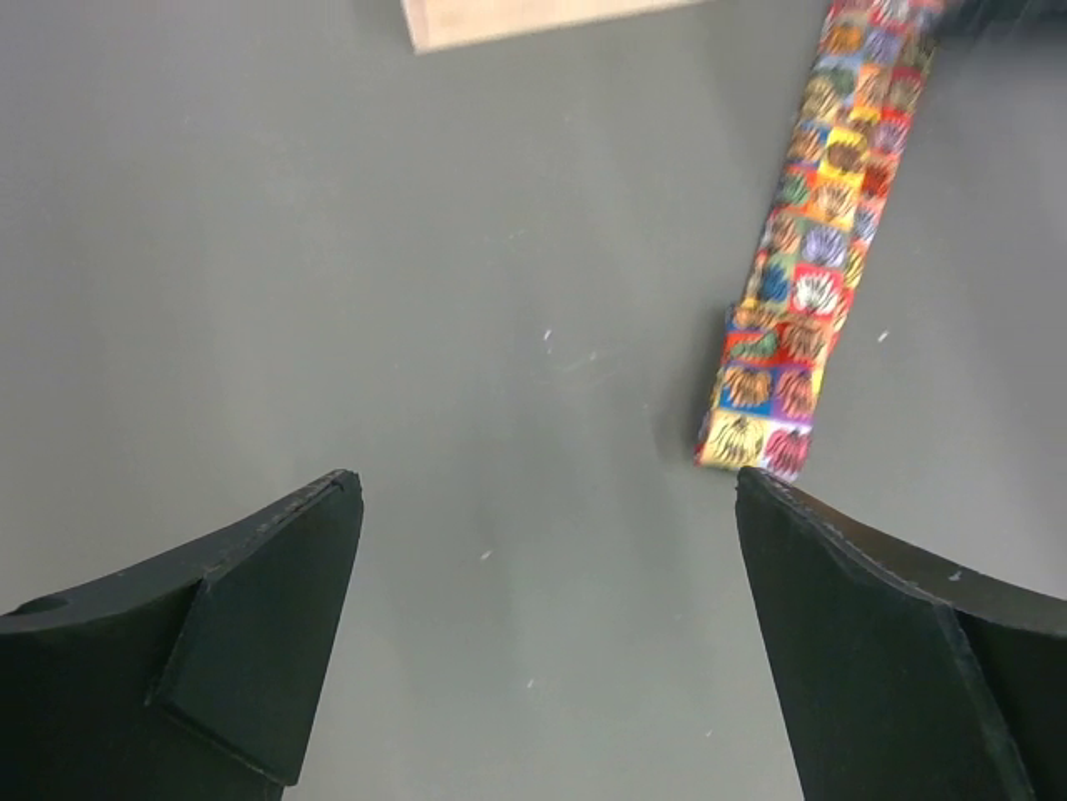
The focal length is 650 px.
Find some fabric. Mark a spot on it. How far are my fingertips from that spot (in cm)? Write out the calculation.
Where the fingertips would meet: at (546, 485), depth ≈ 14.9 cm
Fabric: at (876, 49), depth ≈ 29.6 cm
Forward = object depth - fingertip depth = 29.6 - 14.9 = 14.7 cm
Right of the fingertips ≈ 15.2 cm
Down from the fingertips ≈ -18.1 cm
Distance = sqrt(forward^2 + right^2 + down^2) = sqrt(14.7^2 + 15.2^2 + (-18.1)^2) = 27.8 cm
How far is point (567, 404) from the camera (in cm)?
26.8
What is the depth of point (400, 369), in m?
0.265
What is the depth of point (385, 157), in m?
0.279
